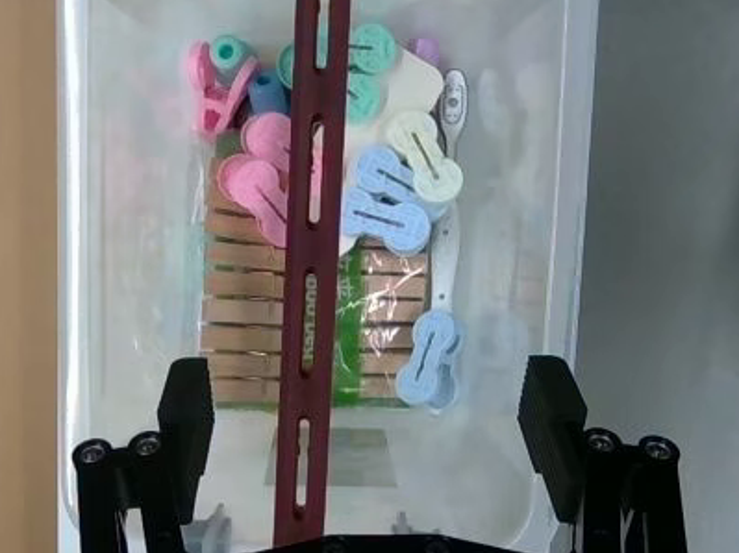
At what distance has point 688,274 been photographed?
3.441 feet

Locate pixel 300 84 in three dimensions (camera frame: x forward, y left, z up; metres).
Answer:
(0.236, 0.022, 0.062)

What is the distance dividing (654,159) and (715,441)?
0.417 metres

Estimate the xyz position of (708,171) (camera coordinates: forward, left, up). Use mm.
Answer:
(1036, -463, 144)

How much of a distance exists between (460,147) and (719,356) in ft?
2.719

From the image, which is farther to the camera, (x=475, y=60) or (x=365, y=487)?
(x=475, y=60)

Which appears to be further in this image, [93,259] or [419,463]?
[419,463]

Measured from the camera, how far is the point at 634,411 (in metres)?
1.066

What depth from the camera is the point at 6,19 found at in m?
0.439

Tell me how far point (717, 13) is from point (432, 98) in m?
0.810

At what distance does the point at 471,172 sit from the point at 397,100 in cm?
5.6

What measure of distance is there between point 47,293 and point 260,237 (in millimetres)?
174

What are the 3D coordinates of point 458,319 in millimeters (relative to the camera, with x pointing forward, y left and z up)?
(399, -47, -23)

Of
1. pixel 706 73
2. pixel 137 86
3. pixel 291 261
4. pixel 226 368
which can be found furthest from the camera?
pixel 706 73

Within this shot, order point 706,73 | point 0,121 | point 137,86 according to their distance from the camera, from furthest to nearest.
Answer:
point 706,73
point 0,121
point 137,86

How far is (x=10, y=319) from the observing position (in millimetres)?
455

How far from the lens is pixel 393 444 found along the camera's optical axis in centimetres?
37.4

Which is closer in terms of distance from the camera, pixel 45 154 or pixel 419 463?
pixel 419 463

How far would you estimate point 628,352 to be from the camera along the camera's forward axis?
105.5 cm

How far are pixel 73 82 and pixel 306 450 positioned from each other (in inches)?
6.04

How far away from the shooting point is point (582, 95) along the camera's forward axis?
0.257 meters

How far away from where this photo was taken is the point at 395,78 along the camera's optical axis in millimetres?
375

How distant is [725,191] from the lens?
3.413ft
